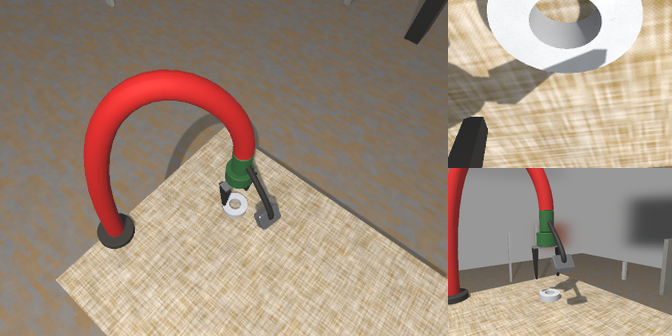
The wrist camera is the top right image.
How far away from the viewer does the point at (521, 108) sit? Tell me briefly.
I'd say 23.1cm.
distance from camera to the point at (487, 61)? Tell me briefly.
Roughly 19.5cm from the viewpoint.
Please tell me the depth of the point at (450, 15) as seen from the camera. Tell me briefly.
16.8cm or so.
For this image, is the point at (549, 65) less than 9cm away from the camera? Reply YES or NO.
NO
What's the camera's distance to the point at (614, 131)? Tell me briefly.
It's roughly 25.1cm from the lens.
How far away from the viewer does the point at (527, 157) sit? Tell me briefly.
28.9cm.
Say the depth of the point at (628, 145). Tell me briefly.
About 26.7cm.
